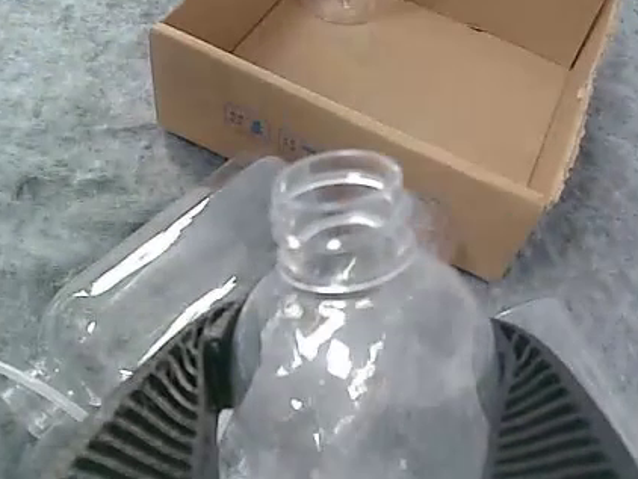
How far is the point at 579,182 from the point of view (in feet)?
0.968

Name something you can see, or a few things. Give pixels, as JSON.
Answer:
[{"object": "bottle", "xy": [356, 343]}, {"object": "box", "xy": [386, 157]}]

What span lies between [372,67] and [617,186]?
0.127 meters

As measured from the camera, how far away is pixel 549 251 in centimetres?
27.2

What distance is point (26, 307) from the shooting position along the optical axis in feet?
0.783

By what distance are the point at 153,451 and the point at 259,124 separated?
0.593ft

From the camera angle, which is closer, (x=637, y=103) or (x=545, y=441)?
(x=545, y=441)

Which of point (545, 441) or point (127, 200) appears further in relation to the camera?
point (127, 200)

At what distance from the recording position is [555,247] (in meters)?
0.274

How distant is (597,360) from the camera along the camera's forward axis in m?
0.248

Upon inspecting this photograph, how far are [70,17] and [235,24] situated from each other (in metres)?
0.078

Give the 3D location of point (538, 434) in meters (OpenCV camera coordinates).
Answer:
(0.030, 0.026, 0.094)

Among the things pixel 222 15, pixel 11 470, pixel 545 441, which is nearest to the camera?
pixel 545 441

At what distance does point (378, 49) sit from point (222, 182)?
0.120m

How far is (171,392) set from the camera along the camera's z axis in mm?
105

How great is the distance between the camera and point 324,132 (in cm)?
24.9

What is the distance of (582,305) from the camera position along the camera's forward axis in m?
0.259

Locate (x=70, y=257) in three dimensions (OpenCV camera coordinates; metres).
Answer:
(-0.089, 0.006, 0.251)
